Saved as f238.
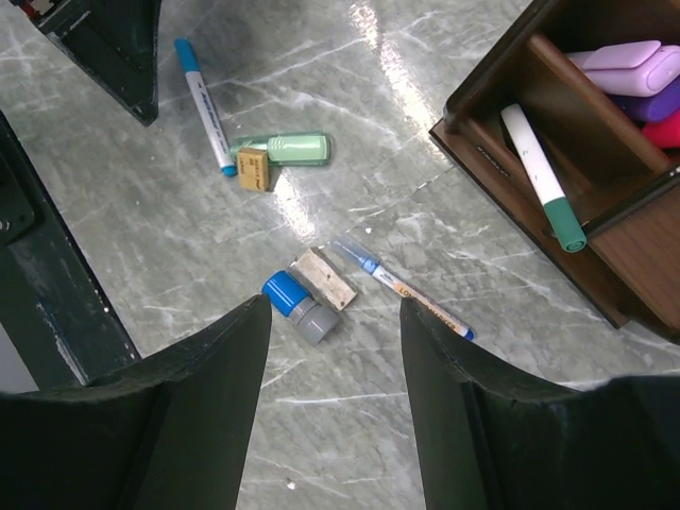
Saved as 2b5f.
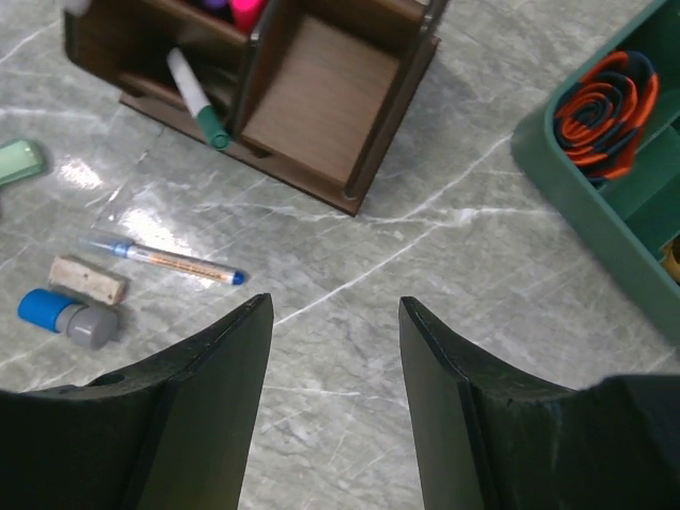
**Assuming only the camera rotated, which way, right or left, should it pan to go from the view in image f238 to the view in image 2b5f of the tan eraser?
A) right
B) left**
A) right

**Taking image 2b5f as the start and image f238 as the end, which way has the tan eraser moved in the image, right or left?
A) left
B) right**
B) right

